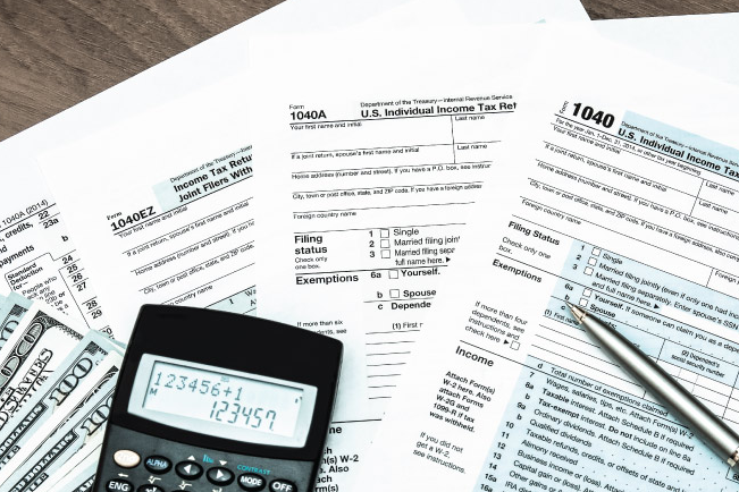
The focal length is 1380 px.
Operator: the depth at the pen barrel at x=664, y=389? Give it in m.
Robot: About 0.513m.
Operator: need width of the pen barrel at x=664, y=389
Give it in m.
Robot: About 0.010m.
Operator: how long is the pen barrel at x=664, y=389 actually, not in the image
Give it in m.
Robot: About 0.075m.
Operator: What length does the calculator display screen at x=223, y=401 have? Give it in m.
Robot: About 0.065m.
